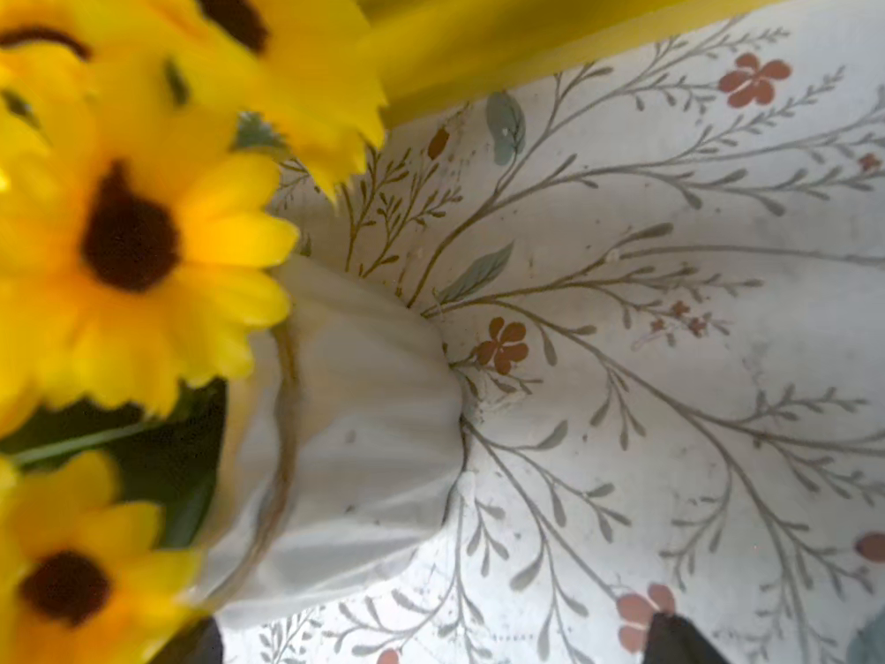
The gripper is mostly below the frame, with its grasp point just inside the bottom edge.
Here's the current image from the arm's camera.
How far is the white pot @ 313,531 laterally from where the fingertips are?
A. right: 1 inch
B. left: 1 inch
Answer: B
